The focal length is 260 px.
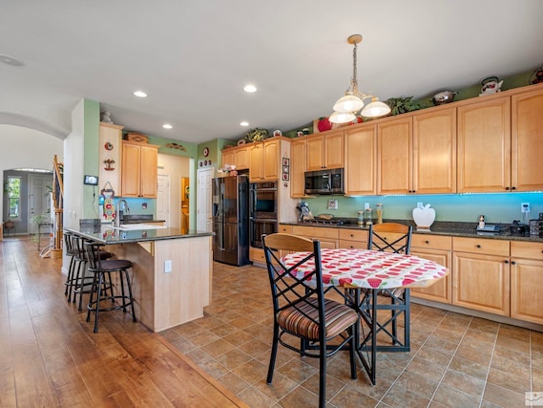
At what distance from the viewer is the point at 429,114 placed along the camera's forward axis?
324 centimetres

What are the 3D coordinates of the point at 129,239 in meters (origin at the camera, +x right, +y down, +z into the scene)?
(-1.19, 0.30, 2.25)

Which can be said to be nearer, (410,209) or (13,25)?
(13,25)

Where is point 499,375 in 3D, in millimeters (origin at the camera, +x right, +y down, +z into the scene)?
(1575, 1178, 1787)

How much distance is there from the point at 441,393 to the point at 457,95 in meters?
3.35

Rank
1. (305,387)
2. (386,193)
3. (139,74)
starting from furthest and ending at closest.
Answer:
(386,193) > (139,74) > (305,387)

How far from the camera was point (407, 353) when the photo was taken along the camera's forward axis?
2.06 metres

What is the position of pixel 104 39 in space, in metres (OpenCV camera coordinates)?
(-1.50, -1.48, 2.41)

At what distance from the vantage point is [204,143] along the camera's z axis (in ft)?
20.8

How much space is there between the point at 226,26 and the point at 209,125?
9.45 feet

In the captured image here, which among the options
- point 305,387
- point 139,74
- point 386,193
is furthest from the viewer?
point 386,193

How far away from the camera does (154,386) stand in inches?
67.1

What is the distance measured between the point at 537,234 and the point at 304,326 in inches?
107

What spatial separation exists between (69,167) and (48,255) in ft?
9.90

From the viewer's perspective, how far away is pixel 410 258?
2.02m

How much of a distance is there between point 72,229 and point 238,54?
273 centimetres

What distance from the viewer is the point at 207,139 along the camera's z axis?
6009 millimetres

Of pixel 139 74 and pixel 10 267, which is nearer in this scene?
pixel 139 74

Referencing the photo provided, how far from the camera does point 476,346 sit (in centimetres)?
217

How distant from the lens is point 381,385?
5.58 ft

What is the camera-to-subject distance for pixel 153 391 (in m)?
1.66

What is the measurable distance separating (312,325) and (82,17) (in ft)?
9.37

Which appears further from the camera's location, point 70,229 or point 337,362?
point 70,229
